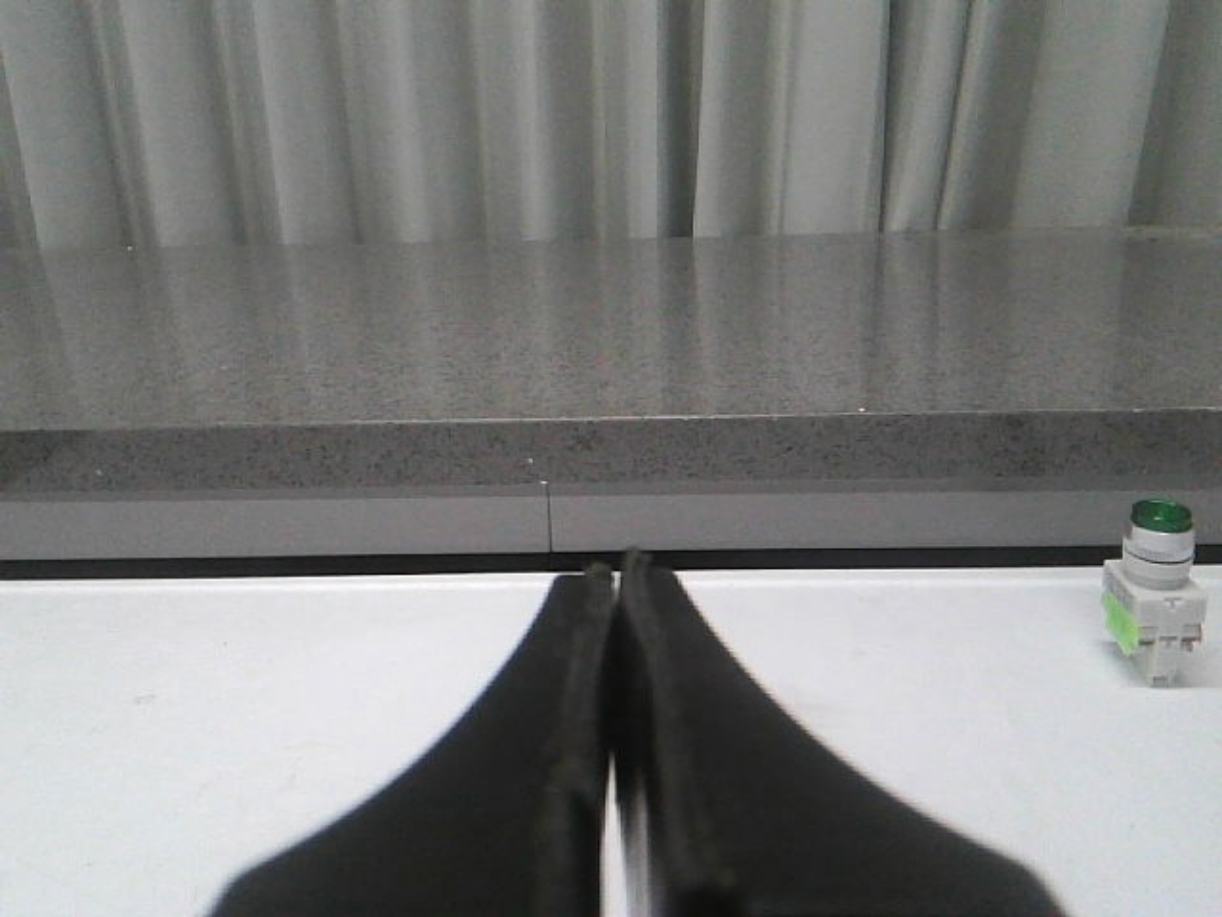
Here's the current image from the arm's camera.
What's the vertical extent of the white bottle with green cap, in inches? The white bottle with green cap stands 3.2 inches high.
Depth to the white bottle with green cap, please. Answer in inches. The range from the camera to the white bottle with green cap is 16.5 inches.
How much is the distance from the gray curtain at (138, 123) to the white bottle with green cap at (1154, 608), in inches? The distance of the gray curtain at (138, 123) from the white bottle with green cap at (1154, 608) is about 44.0 inches.
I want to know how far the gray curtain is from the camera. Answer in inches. The estimated depth of the gray curtain from the camera is 42.9 inches.
